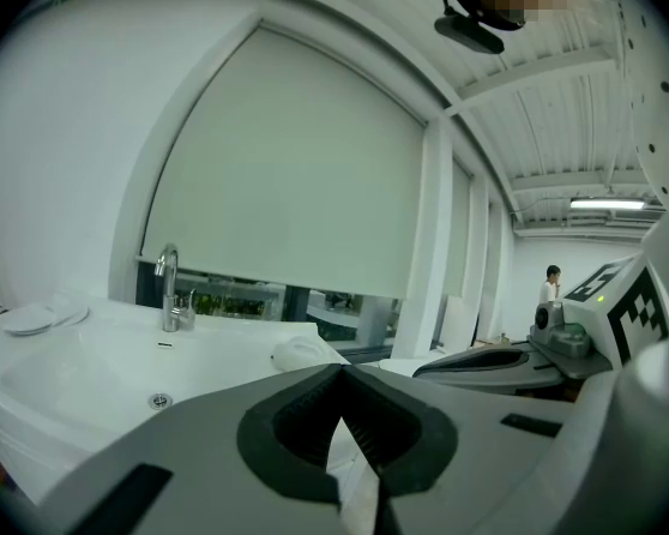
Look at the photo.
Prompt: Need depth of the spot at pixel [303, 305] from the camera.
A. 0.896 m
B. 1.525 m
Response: A

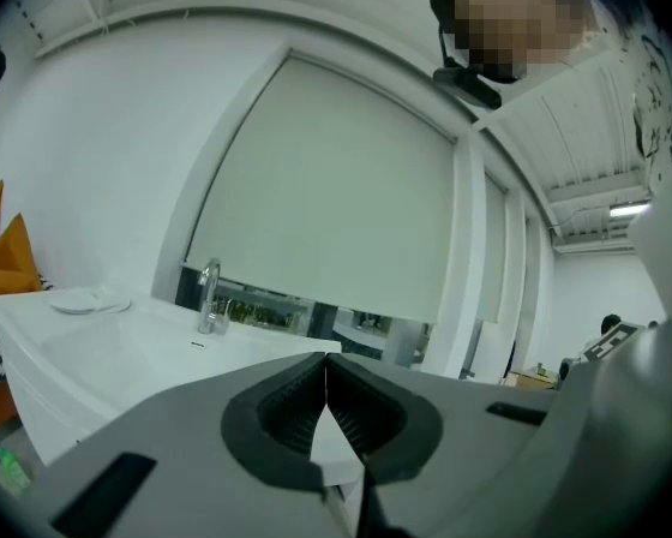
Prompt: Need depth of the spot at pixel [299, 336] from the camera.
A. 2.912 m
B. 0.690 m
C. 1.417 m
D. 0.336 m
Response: B

